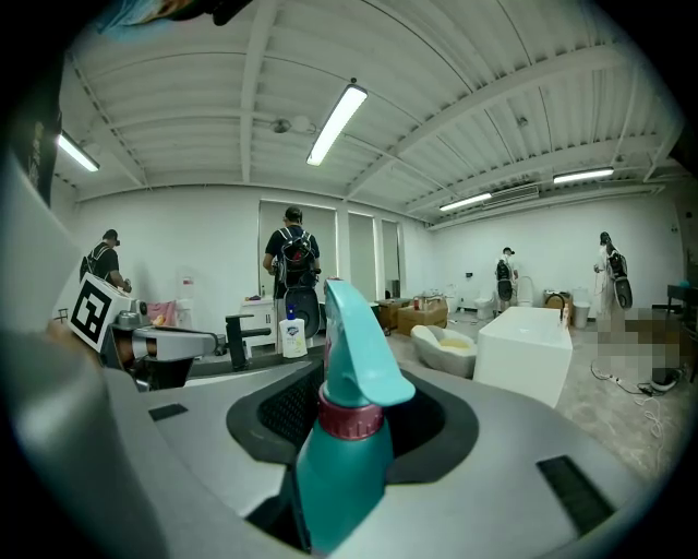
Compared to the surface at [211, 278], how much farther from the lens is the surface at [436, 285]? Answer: 2.56 metres
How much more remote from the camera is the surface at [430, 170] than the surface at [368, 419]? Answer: 2.43 metres
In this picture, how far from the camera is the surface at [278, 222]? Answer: 2.80 metres
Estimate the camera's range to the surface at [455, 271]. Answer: 4.16 metres
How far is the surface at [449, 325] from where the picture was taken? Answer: 2.98 metres
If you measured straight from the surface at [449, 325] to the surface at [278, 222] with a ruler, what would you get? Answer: 3.87 metres
